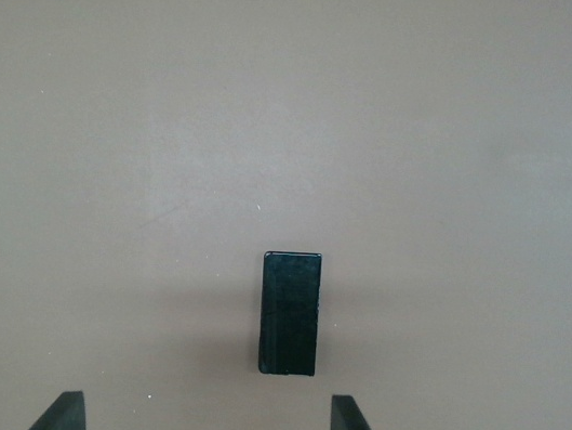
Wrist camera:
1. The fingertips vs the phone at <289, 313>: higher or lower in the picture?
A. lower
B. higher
A. lower
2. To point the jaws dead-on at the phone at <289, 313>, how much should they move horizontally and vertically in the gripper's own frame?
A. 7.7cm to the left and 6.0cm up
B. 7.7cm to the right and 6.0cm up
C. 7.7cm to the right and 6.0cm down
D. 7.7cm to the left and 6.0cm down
C. 7.7cm to the right and 6.0cm down
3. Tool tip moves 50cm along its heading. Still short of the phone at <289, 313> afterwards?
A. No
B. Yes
A. No
